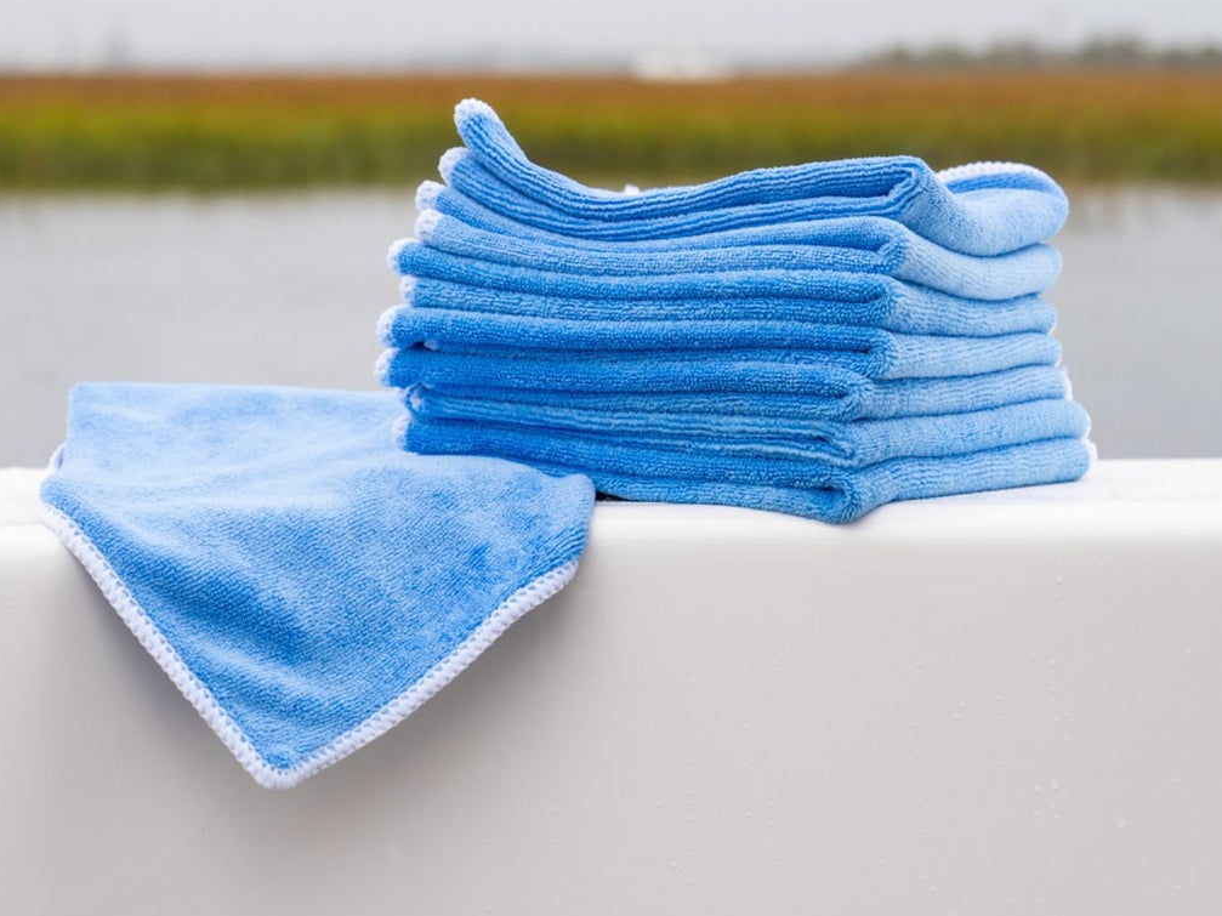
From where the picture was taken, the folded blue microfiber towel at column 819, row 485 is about 1.050 m away.
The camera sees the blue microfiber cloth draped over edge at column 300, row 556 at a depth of 1.023 m.
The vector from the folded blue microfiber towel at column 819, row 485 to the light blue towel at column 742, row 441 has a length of 0.034 m.
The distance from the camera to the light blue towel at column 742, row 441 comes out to 1.061 m.
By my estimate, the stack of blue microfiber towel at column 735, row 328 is 1.047 m from the camera.
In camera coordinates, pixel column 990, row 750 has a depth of 1.040 m.
